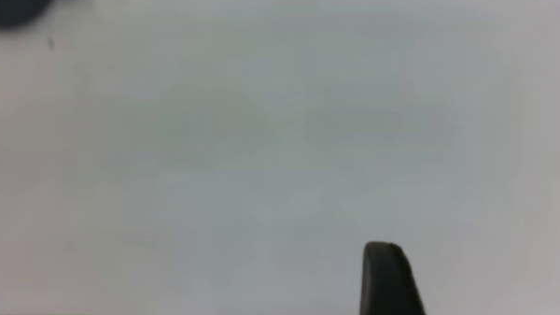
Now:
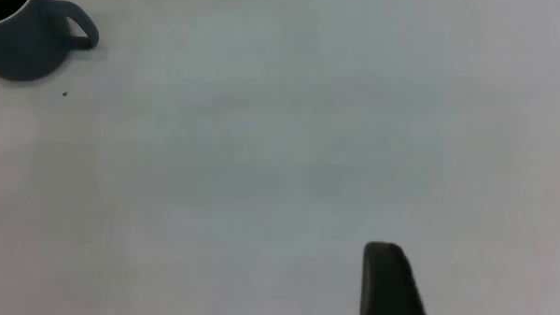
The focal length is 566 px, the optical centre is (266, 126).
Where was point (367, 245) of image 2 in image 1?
on the gripper
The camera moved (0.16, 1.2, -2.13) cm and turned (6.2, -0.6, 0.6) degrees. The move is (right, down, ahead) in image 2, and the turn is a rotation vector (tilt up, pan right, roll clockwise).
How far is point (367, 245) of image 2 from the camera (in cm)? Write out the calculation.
Same point in image 1: it moves with the camera, so can't triangulate
Estimated depth ≈ 42.9 cm
